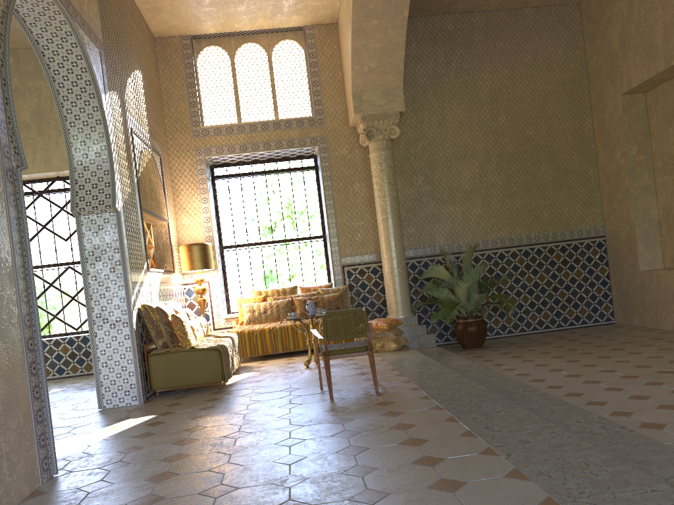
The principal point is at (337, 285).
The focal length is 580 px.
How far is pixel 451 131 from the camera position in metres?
14.8

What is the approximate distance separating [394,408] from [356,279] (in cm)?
768

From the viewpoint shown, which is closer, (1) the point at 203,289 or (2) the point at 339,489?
(2) the point at 339,489

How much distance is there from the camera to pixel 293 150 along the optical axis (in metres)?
14.7

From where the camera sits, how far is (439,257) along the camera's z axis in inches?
582

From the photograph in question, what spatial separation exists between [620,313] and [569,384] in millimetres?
7052

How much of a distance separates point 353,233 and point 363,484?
409 inches

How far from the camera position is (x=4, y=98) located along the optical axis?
5752 mm

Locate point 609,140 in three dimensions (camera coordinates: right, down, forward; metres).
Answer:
(6.75, -3.59, 14.46)

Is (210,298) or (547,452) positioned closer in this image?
(547,452)

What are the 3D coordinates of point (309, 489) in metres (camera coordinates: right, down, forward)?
(-0.22, 1.64, 4.66)

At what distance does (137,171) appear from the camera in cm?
1076

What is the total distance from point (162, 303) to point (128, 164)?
2574 mm

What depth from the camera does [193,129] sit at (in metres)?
14.3

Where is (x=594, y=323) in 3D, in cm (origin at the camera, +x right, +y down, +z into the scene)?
(668, 101, 1511)

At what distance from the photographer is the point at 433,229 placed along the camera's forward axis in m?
14.8

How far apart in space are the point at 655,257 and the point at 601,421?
9258mm

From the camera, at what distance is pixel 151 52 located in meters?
13.5

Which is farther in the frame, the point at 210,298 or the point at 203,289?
the point at 210,298

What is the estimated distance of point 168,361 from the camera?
9.71 m

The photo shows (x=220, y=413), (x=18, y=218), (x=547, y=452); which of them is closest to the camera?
(x=547, y=452)

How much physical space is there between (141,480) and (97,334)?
14.7 feet

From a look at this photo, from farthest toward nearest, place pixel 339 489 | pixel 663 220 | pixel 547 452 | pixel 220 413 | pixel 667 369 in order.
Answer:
pixel 663 220
pixel 667 369
pixel 220 413
pixel 547 452
pixel 339 489
